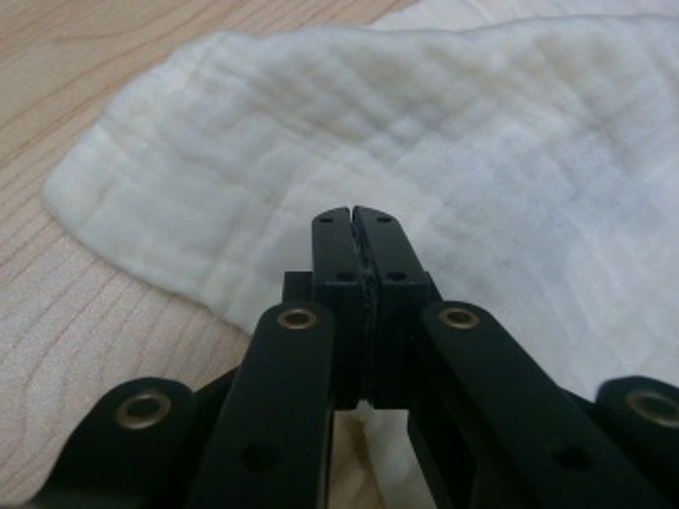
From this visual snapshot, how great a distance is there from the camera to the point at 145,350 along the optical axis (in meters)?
0.102

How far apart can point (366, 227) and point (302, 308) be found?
26mm

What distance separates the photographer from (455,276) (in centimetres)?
11.1

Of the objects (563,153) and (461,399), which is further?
(563,153)

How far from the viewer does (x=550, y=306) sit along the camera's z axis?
11.6cm

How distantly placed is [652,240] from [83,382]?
0.145 meters

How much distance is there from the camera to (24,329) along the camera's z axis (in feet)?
0.329

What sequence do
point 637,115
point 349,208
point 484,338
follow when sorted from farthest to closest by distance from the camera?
point 637,115 → point 349,208 → point 484,338

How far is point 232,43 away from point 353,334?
0.287 ft

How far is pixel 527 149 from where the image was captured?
126mm

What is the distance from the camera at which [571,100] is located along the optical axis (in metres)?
0.125

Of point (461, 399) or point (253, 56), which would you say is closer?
point (461, 399)

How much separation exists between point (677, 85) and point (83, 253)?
6.49 inches

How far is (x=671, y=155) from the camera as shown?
13.2cm

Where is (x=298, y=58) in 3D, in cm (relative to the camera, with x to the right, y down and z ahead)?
(-1.1, -5.0, 11.8)

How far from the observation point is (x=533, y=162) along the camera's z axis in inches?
4.96

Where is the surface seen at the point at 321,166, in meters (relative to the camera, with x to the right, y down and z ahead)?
(-0.005, -0.023, 0.120)

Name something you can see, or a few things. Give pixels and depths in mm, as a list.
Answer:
- cloth [525,160]: 126 mm
